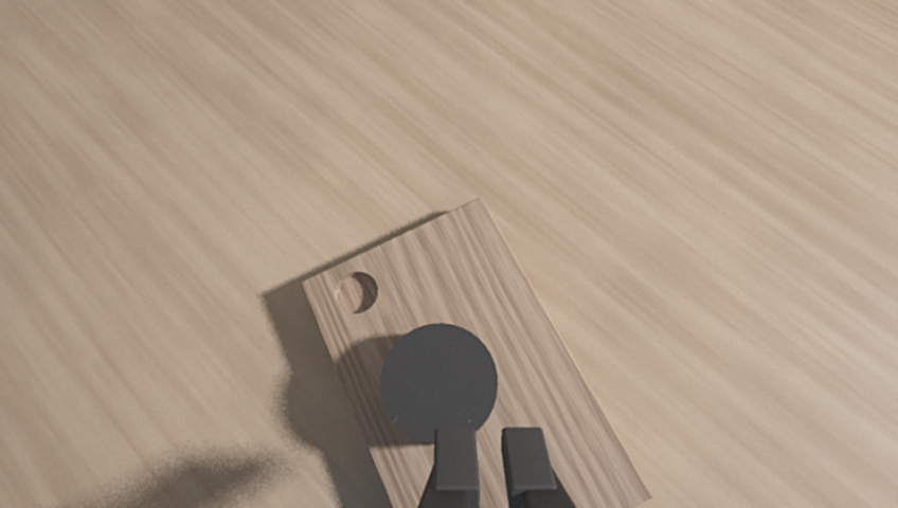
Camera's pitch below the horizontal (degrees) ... 70 deg
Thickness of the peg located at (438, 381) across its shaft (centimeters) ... 4 cm
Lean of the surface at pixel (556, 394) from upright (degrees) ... 90 deg
